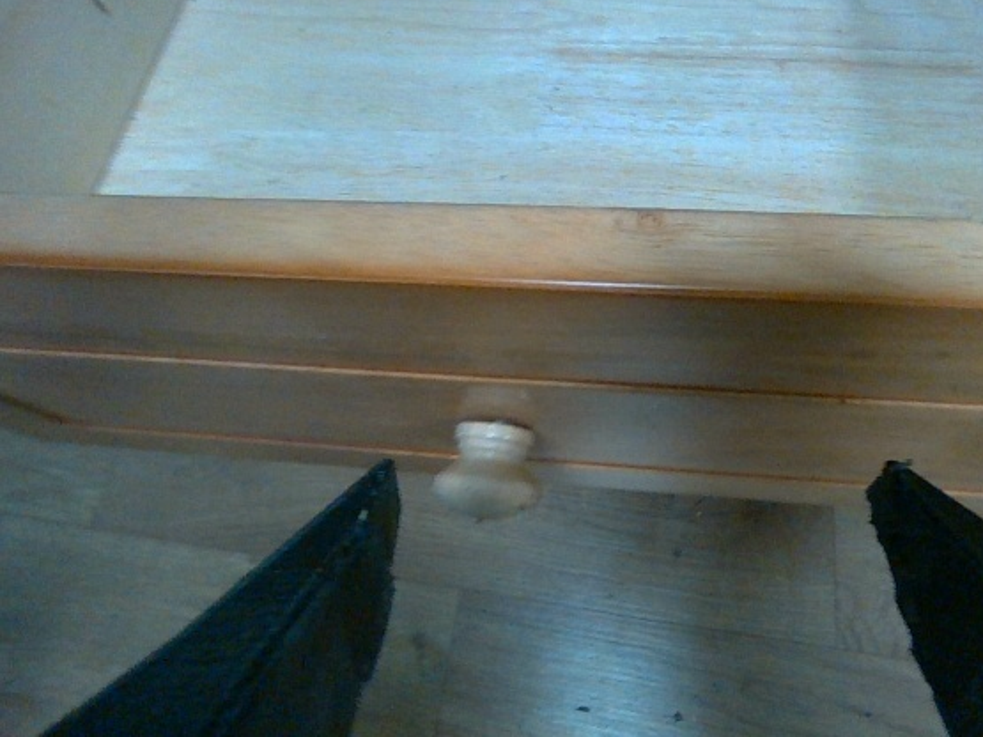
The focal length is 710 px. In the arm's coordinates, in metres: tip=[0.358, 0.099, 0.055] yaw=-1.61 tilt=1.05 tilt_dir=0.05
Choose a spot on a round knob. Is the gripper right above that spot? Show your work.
Round knob: at (489, 484)
Going straight down, the gripper lands at: (665, 663)
Offset right in the picture ~ -0.032 m
Offset up in the picture ~ 0.014 m
Picture right, in the arm's axes = (cos(yaw), sin(yaw)) = (cos(-1.61), sin(-1.61)) = (-0.039, -0.999)
Picture up, in the arm's axes = (-sin(yaw), cos(yaw)) = (0.999, -0.039)
Move = offset right * picture right + offset up * picture up = -0.032 * (-0.039, -0.999) + 0.014 * (0.999, -0.039) = (0.015, 0.031) m
New position = tip + move = (0.358, 0.099) + (0.015, 0.031) = (0.373, 0.130) m
Length of the move = sqrt(0.015**2 + 0.031**2) = 0.034 m
Lined up (within 0.02 m)? 0.034 >= 0.02, so no
